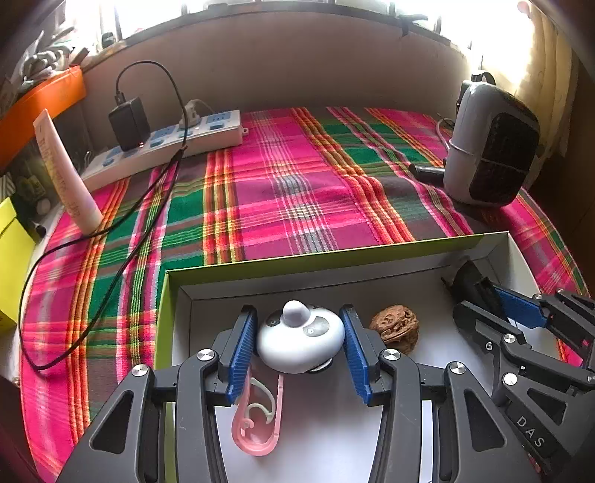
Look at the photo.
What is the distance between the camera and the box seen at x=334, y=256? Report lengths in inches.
4.5 in
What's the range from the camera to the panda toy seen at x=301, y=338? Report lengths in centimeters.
9.6 cm
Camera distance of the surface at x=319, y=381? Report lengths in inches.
4.2 in
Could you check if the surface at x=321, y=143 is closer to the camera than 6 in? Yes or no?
No
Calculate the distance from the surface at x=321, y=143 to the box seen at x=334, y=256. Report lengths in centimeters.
19.4 cm
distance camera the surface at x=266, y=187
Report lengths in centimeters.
19.9 cm
